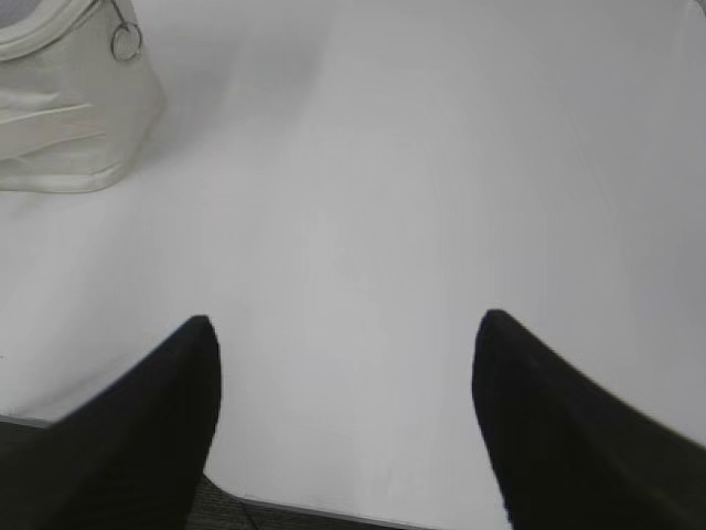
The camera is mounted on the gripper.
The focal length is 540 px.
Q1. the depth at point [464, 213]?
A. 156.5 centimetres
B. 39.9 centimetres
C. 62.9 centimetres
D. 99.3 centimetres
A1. B

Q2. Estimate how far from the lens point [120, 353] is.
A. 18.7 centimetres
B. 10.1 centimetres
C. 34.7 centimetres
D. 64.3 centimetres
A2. C

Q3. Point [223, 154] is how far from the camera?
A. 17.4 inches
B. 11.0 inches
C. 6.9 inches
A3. A

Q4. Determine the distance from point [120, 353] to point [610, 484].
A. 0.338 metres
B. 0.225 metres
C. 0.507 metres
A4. A

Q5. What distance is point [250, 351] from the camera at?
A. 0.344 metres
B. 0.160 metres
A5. A

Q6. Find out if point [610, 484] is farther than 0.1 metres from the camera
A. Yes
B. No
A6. B

